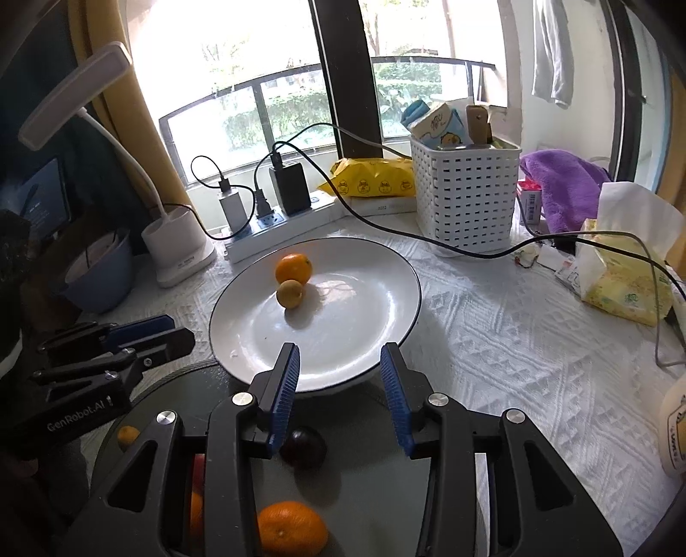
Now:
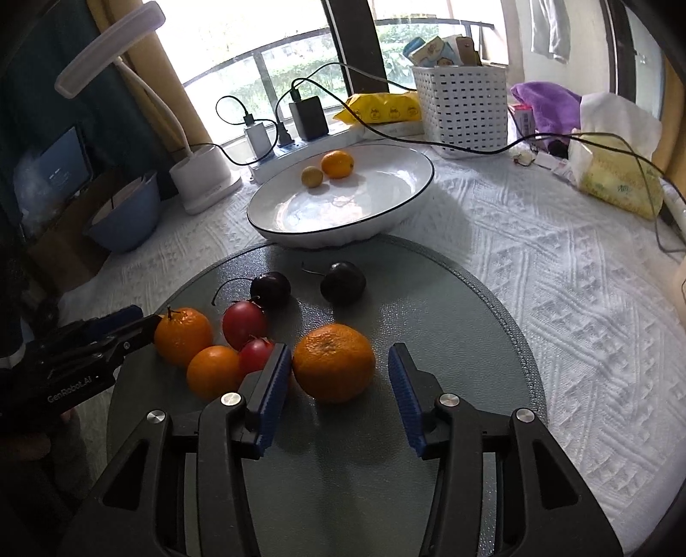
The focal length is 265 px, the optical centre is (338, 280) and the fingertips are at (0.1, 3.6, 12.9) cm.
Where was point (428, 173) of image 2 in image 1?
[415, 295]
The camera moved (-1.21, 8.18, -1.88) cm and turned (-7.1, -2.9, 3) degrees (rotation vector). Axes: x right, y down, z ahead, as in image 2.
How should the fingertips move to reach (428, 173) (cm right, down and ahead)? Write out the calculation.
In image 1: (415, 295)
Lens distortion: too large to triangulate
Depth by eye ≈ 20.2 cm
Right of the camera ≈ 7.6 cm
Down from the camera ≈ -9.1 cm
From the fingertips = (right, down, depth) - fingertips = (7.6, -9.1, 20.2) - (0.1, 3.6, 12.9) = (7.5, -12.7, 7.3) cm
Between the fingers? no
